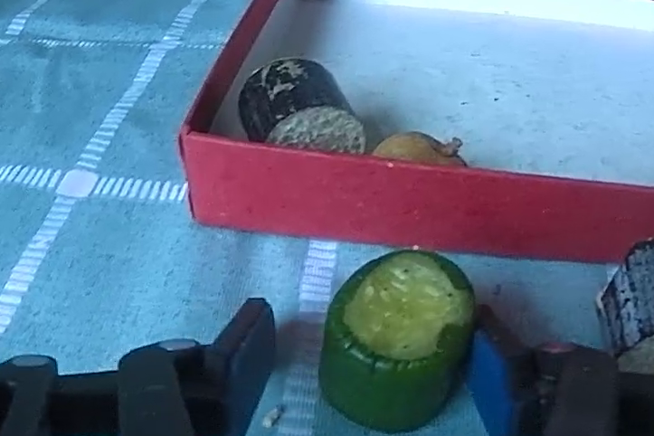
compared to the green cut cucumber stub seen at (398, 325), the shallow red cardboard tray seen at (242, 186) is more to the left in this shot.
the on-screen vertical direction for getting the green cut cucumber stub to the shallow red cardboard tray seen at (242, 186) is up
